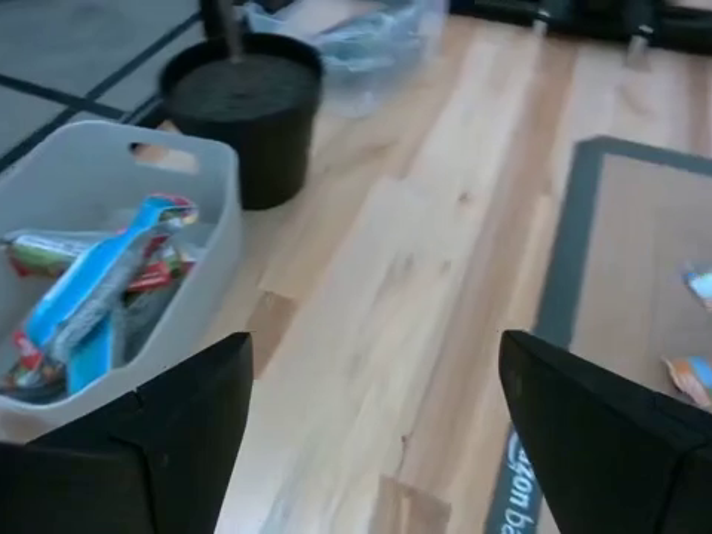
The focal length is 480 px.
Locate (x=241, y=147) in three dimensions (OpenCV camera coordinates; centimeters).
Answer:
(-8.1, -8.3, 33.4)

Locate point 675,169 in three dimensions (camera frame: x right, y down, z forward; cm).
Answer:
(27.9, -8.5, 43.0)

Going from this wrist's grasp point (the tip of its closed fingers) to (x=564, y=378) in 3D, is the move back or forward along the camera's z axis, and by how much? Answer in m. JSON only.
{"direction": "back", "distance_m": 0.028}

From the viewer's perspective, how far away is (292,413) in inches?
11.37

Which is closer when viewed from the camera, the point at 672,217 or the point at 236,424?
the point at 236,424

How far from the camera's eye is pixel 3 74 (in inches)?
83.46

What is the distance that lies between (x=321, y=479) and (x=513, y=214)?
0.831 feet

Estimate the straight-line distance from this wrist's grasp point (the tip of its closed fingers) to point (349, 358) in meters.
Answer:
0.207

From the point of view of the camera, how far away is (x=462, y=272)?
0.358 metres

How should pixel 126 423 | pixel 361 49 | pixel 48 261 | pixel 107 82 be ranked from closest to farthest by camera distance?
pixel 126 423 → pixel 48 261 → pixel 361 49 → pixel 107 82

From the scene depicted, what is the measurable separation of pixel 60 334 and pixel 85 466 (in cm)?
25.8

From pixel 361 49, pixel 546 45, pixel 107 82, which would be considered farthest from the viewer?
pixel 107 82

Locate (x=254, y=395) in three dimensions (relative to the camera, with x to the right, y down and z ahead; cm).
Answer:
(-6.3, 8.0, 29.5)

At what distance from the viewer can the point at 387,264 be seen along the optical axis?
0.361 m

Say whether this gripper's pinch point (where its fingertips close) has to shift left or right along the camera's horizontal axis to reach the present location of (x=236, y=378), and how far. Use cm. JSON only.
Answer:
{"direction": "left", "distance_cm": 2.9}

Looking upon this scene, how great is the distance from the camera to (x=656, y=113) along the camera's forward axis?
482 millimetres

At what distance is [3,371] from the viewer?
296mm

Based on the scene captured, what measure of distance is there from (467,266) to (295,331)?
136 mm

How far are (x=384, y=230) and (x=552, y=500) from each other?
30.5 centimetres

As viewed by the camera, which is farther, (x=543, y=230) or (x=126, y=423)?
(x=543, y=230)

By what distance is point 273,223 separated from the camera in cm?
38.8

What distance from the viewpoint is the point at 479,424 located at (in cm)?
28.6

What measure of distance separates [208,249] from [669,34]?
0.567 meters

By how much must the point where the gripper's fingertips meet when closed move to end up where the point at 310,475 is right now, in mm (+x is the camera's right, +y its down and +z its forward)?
(-31, 96, 156)

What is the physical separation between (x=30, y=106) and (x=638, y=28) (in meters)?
2.246

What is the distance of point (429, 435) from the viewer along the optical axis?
0.282m

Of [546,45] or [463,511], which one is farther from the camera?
[546,45]
